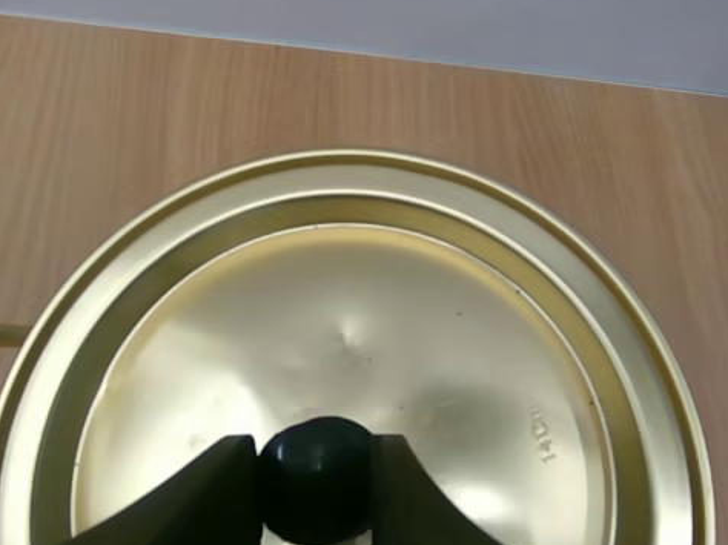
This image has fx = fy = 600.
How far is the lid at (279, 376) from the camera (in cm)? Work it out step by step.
Physical size ≈ 15.6 cm
Opposite edges: (28, 341), (700, 437)
Size in the image = √((700 - 28)² + (437 - 341)²) = 679 px
Distance = focal length × physical size / size in the image = 600 × 15.6 / 679 = 13.8 cm
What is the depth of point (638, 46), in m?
0.329
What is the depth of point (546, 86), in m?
0.342
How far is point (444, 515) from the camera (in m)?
0.081
